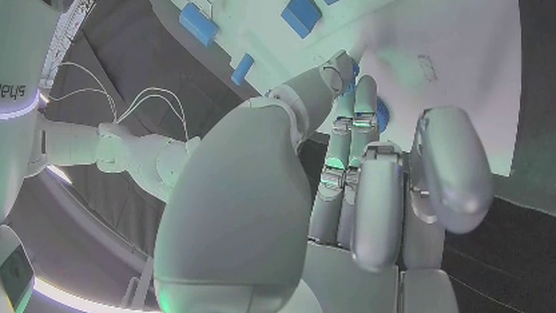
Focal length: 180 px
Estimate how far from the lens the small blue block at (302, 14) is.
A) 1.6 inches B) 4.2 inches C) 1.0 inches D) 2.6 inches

B)

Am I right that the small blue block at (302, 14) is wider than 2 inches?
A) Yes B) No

B)

